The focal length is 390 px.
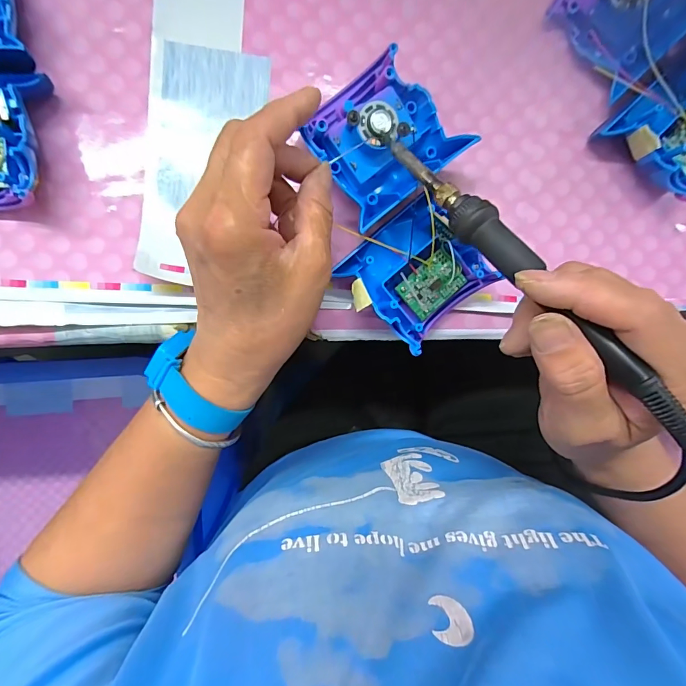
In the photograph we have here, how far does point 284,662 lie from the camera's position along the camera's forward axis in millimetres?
164

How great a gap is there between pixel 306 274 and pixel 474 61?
0.717 ft

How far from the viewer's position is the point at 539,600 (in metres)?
0.195

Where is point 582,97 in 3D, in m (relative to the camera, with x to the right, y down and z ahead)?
(0.177, -0.181, 0.291)

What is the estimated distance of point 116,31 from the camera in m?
0.258

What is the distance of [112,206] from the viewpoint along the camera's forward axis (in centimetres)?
26.4

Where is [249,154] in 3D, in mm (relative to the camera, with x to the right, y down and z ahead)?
(-41, -83, 175)

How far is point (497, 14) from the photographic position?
0.936 ft

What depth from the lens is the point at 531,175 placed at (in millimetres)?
295

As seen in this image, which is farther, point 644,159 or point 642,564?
point 644,159

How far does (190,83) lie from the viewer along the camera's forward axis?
0.264 m

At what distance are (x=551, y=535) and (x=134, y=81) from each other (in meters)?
0.384

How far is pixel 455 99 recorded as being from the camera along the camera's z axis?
0.939 feet

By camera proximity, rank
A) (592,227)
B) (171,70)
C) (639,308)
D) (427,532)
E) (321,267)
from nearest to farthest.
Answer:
(639,308) → (321,267) → (427,532) → (171,70) → (592,227)

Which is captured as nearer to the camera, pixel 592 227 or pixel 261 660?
pixel 261 660

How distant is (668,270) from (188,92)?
0.376 m

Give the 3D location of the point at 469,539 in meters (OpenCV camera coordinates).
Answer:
(0.072, 0.111, 0.224)

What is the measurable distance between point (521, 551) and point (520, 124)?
0.287 m

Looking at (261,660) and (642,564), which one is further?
(642,564)

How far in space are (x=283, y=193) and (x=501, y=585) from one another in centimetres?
24.4

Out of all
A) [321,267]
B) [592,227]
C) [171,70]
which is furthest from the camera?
[592,227]

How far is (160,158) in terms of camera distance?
0.266 metres

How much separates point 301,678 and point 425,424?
291 mm
